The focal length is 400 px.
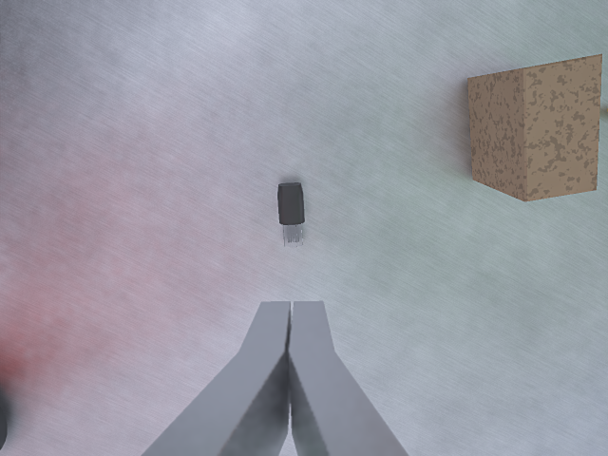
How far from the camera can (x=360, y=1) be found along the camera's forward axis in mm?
220

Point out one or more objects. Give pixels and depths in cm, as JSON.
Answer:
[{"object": "plug", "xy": [291, 213], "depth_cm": 24.3}, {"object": "box", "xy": [537, 128], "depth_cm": 17.9}]

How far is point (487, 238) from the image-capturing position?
26.0 centimetres

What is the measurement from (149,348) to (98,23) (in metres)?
0.209

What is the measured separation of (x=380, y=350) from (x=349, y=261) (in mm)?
72

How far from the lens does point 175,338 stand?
0.281m

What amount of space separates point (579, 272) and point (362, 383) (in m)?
0.168

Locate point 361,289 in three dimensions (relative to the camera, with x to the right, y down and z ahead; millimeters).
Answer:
(39, 42, 270)

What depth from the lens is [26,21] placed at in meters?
0.222

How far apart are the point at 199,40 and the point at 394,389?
26.8cm

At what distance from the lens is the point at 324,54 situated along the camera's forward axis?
0.746 ft

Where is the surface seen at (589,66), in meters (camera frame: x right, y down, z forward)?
(0.124, -0.070, 0.172)

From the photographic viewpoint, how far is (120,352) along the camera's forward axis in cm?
28.4

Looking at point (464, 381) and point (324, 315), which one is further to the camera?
point (464, 381)

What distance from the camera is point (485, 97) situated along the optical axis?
0.695ft

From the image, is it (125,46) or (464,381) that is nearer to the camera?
(125,46)

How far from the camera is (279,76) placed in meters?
0.231

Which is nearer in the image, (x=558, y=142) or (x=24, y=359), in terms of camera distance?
(x=558, y=142)
